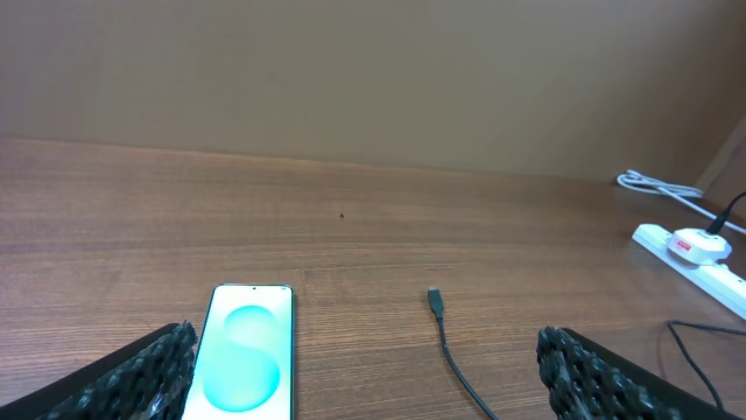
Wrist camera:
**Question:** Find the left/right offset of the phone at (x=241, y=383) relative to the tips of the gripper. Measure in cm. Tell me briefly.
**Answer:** 9.0 cm left or so.

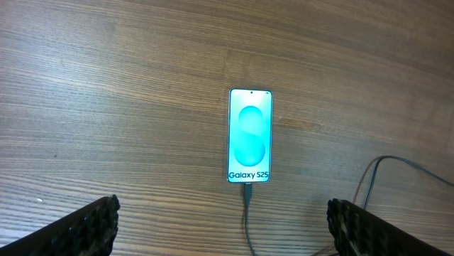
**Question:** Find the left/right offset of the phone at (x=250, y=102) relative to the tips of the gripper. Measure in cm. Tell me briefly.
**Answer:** 3.5 cm right or so.

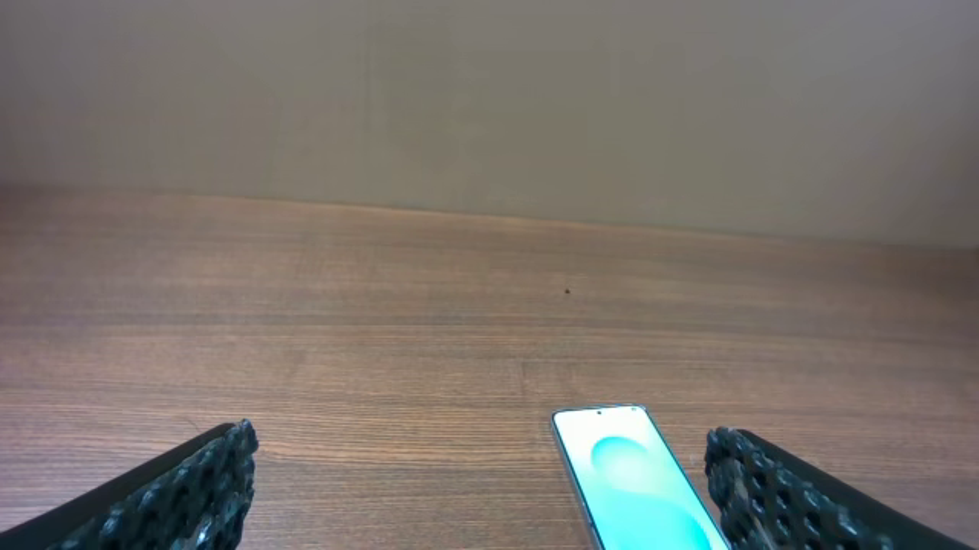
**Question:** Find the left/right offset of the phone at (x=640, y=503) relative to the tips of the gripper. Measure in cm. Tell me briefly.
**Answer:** 8.5 cm right or so.

